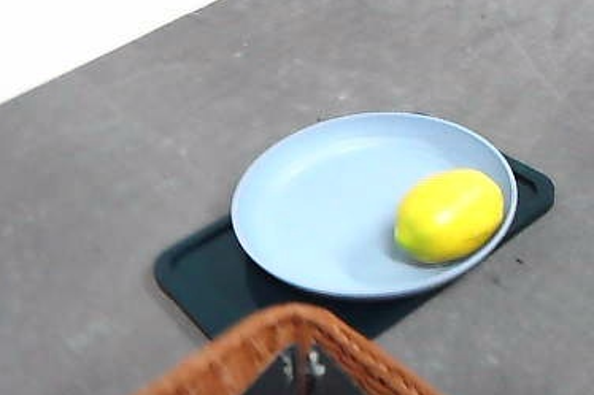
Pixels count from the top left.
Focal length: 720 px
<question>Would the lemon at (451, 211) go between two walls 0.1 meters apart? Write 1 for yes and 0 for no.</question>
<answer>1</answer>
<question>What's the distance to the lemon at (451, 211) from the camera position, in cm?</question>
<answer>45.8 centimeters.</answer>
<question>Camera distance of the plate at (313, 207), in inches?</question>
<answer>21.9 inches.</answer>
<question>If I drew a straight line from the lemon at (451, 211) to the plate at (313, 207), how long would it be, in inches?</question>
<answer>5.2 inches.</answer>
